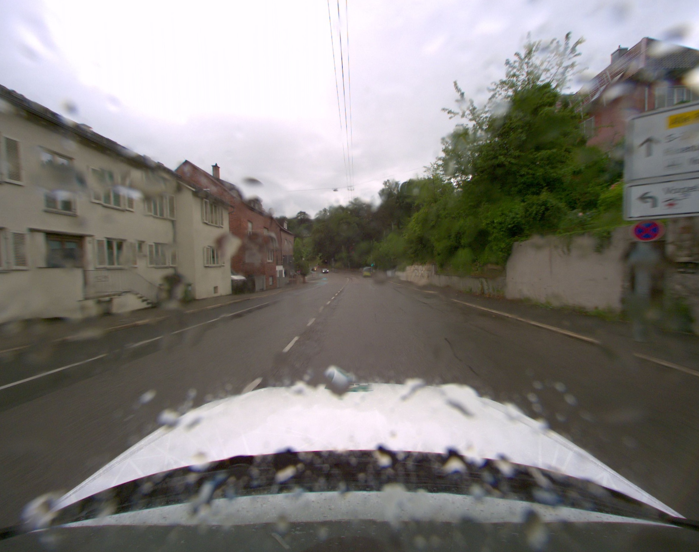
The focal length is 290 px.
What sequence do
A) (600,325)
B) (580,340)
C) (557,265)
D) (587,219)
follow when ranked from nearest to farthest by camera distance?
(580,340) → (600,325) → (587,219) → (557,265)

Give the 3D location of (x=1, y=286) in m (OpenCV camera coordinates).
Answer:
(-10.38, 0.32, 8.53)

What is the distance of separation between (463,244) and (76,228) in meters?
19.3

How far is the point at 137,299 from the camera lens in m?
12.1

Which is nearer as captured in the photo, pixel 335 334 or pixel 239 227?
pixel 335 334

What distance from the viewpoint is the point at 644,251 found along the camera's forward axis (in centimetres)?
766

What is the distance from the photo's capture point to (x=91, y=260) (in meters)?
11.3

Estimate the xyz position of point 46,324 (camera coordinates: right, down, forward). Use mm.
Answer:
(-8940, 1413, 8465)

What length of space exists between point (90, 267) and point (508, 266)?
18054 millimetres

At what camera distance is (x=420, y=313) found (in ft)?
35.7

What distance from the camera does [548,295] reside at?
1114 cm

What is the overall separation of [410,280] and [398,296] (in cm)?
2184

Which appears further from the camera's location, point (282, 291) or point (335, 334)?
point (282, 291)

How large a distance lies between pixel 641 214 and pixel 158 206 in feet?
62.6

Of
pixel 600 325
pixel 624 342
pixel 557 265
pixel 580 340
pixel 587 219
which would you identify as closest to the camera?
pixel 624 342

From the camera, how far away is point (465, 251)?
818 inches

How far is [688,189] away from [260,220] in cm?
3232

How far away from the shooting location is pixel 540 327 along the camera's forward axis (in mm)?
7907

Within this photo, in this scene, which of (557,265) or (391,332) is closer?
(391,332)

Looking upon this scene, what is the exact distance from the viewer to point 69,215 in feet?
34.8

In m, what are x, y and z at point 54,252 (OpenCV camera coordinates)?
(-9.93, -0.78, 9.63)

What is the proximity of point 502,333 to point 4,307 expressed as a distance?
14.2 m

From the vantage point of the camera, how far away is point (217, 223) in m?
19.8
